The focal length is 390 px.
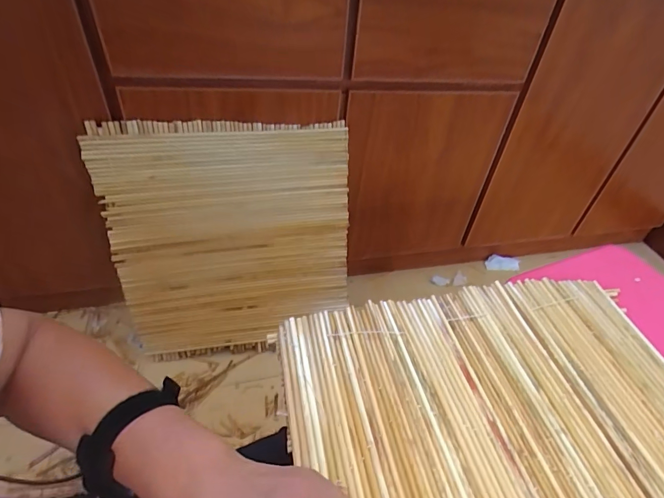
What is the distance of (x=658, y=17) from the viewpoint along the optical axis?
2.620 ft

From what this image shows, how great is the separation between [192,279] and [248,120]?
0.333 metres

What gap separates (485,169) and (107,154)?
2.553 ft

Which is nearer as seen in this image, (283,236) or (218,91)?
(218,91)

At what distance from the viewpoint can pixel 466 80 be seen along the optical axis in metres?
0.762

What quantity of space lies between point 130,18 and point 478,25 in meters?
0.567

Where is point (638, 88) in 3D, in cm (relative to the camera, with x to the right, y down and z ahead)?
(73.5, -38.6, 90.6)

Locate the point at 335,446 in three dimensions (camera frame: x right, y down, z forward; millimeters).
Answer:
(3, 170, 338)

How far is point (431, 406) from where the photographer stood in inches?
14.57

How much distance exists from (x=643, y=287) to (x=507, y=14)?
524mm

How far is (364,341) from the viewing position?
0.418 meters

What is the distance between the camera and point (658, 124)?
0.987m

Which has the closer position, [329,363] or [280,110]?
[329,363]

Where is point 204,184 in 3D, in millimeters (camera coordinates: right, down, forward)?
(-230, -116, 725)

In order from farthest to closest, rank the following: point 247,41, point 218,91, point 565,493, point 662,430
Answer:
point 218,91 > point 247,41 > point 662,430 > point 565,493

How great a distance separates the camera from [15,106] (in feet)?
2.034

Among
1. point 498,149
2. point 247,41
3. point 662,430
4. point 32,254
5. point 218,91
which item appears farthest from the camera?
point 498,149

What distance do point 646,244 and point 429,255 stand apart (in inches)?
32.30

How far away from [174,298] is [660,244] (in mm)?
1483

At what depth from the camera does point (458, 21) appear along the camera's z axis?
0.679m

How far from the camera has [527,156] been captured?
996mm

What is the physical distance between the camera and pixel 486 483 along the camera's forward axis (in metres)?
0.322

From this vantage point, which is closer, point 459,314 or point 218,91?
point 459,314
